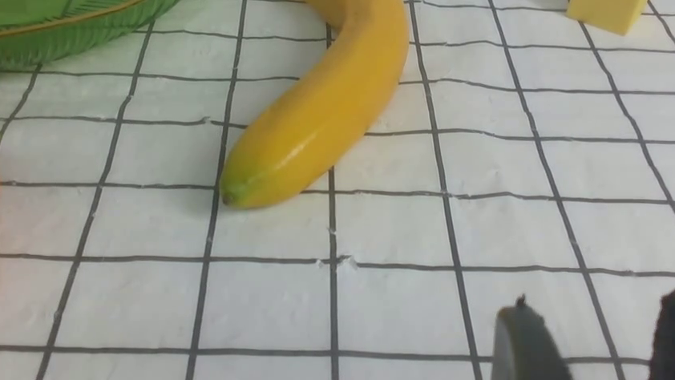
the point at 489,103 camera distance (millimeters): 360
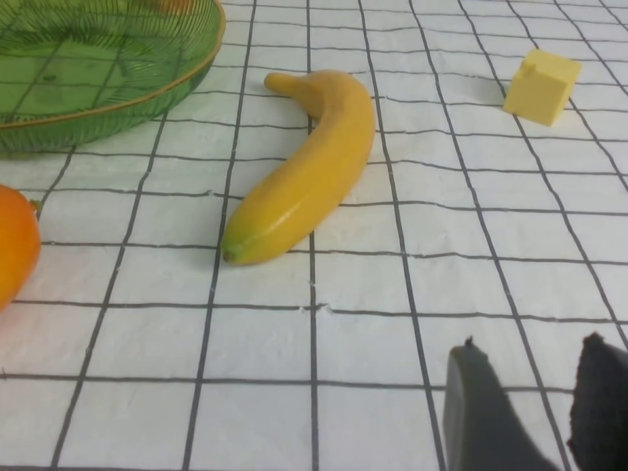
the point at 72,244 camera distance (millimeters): 303
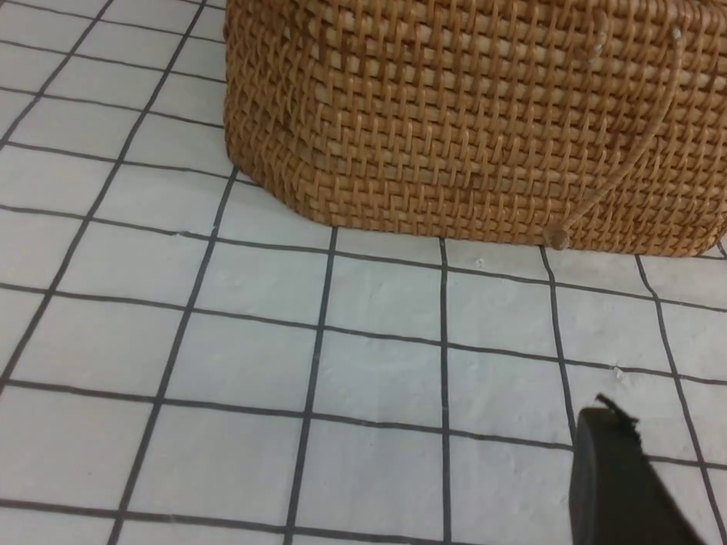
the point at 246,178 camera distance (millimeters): 319
